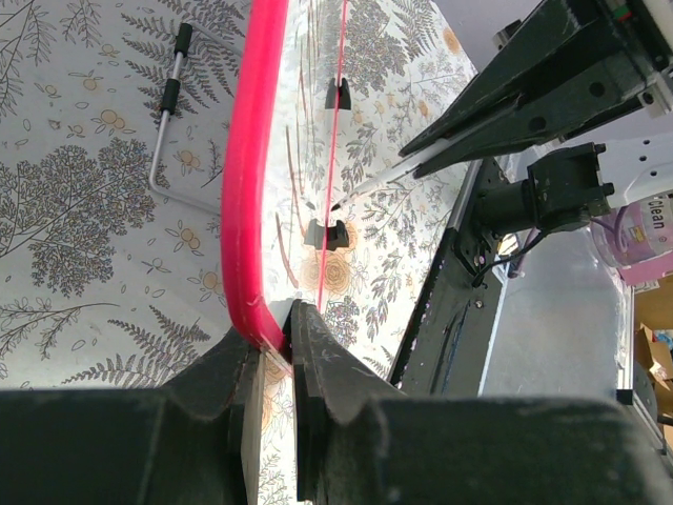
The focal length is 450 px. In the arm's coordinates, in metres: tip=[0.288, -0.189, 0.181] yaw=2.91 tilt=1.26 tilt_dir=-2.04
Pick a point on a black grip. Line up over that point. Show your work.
Black grip: at (183, 39)
Where the gripper would land: (117, 354)
Error right in the picture ≈ 0.016 m
Error up in the picture ≈ 0.241 m
Picture right, in the arm's axes = (cos(yaw), sin(yaw)) = (cos(2.91), sin(2.91)) = (-0.973, 0.230)
Picture up, in the arm's axes = (-sin(yaw), cos(yaw)) = (-0.230, -0.973)
Move = error right × picture right + error up × picture up = 0.016 × (-0.973, 0.230) + 0.241 × (-0.230, -0.973) = (-0.071, -0.231) m
Goal = tip + move = (0.288, -0.189) + (-0.071, -0.231) = (0.217, -0.420) m
Distance to move = √((-0.071)² + (-0.231)²) = 0.242 m
Lined up before the move (within 0.02 m)? 0.242 ≥ 0.02, so no
